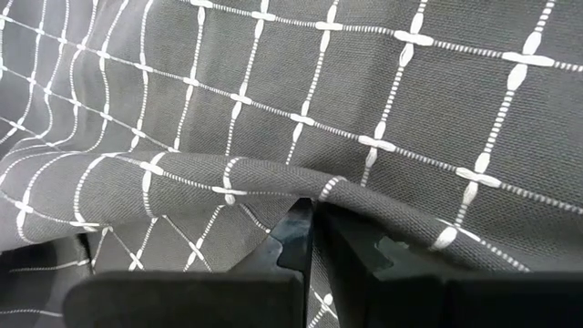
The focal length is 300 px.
depth from camera for the spot at pixel (117, 164)
In millimetres, please.

About 137 millimetres from the camera.

Find the depth of the spot at pixel (548, 173). In millimetres, please.

Around 84 millimetres.

Depth of the spot at pixel (178, 144) from the viewer in millimetres?

Close to 159 millimetres.

Next, the distance between the spot at pixel (178, 144) and the spot at pixel (314, 62). In millimetres, please.

Best guess: 86 millimetres.

Pick the nearer of the spot at pixel (294, 240) and the spot at pixel (240, 16).

Closer: the spot at pixel (294, 240)

